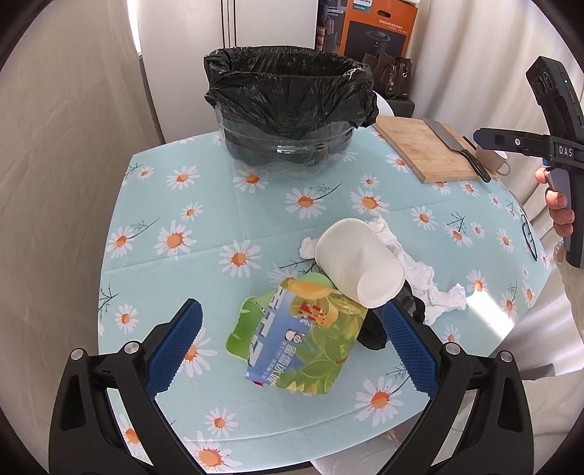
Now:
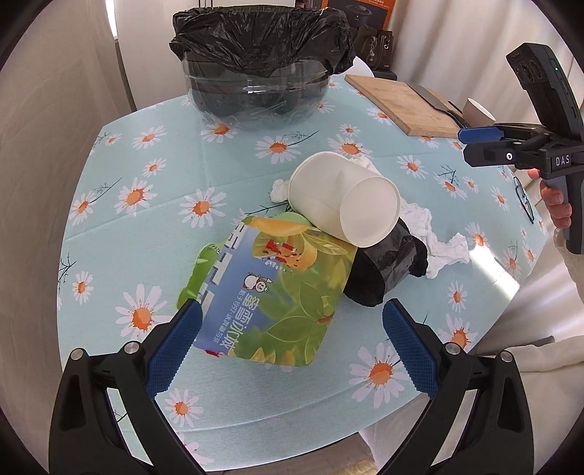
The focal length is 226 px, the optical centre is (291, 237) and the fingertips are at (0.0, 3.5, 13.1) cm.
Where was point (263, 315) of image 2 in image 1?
[298, 359]
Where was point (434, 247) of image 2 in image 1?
[434, 298]
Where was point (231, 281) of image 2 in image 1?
[276, 335]
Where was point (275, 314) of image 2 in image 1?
[306, 358]
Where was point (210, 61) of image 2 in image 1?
[245, 121]
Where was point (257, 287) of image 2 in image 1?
[295, 339]
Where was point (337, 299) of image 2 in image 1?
[350, 346]
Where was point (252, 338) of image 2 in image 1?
[289, 375]
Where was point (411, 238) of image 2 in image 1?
[412, 298]
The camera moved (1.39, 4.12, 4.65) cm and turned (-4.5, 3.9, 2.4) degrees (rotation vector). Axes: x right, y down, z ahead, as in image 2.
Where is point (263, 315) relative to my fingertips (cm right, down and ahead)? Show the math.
In image 1: (298, 359)
Lens distortion: too large to triangulate
Depth by eye ≈ 12.1 cm
Right of the camera ≈ -1.6 cm
Down from the camera ≈ 4.4 cm
From the fingertips = (right, down, depth) − fingertips = (-1.6, 4.4, 12.1) − (0.0, 3.5, 13.1) = (-1.6, 0.9, -1.0) cm
Is that point where the fingertips would close? yes
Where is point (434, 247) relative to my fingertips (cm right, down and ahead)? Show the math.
In image 1: (434, 298)
Lens distortion: too large to triangulate
Depth by eye ≈ 22.4 cm
Right of the camera ≈ 16.6 cm
Down from the camera ≈ 1.2 cm
From the fingertips = (right, down, depth) − fingertips = (16.6, 1.2, 22.4) − (0.0, 3.5, 13.1) = (16.6, -2.3, 9.3) cm
Is that point where the fingertips would close? no
